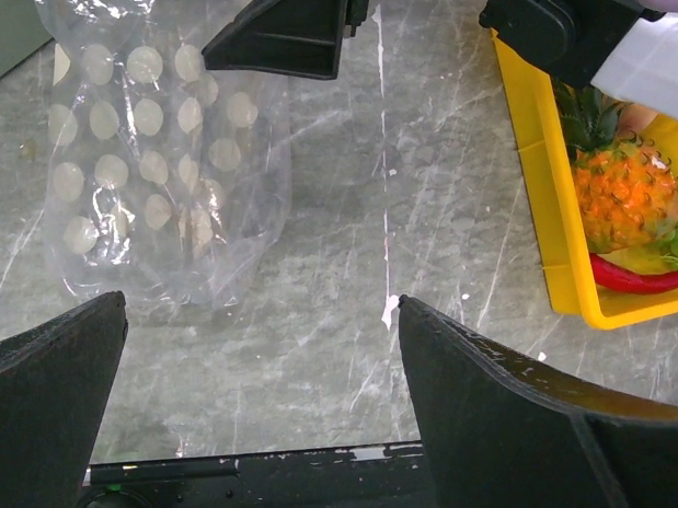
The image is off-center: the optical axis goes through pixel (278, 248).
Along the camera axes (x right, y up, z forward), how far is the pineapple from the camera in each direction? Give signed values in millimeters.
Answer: (311, 49, 414)
